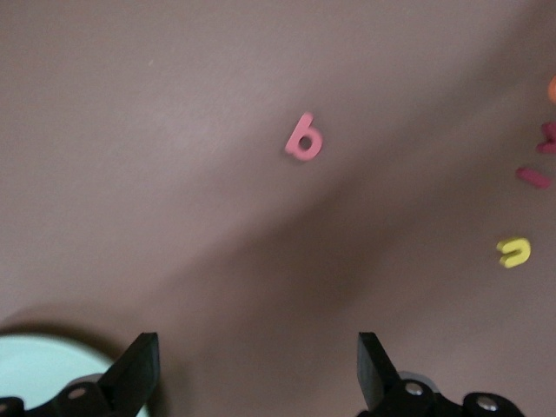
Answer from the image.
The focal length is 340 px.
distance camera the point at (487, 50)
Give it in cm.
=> 26 cm
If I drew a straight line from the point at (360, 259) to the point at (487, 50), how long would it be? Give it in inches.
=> 8 in
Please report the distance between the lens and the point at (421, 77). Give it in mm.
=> 261 mm
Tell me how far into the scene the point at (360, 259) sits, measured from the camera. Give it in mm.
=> 291 mm
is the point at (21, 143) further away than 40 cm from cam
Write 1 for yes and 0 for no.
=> 0
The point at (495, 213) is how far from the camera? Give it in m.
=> 0.29 m
